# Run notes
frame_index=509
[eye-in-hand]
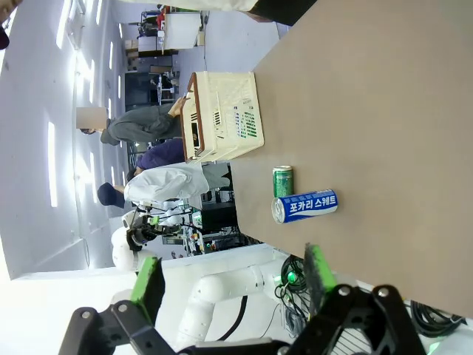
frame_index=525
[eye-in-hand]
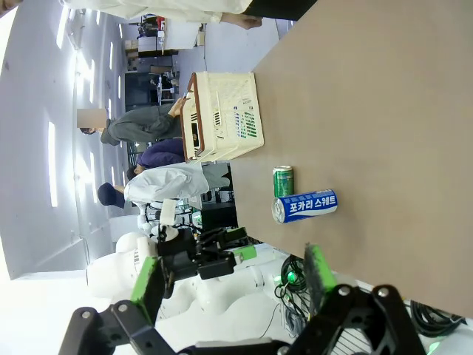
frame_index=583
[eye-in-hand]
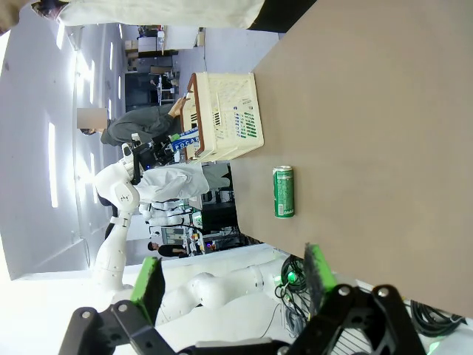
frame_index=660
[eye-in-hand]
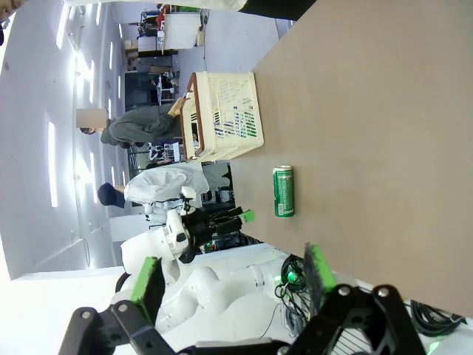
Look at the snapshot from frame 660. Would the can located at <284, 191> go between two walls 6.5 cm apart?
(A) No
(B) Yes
(B)
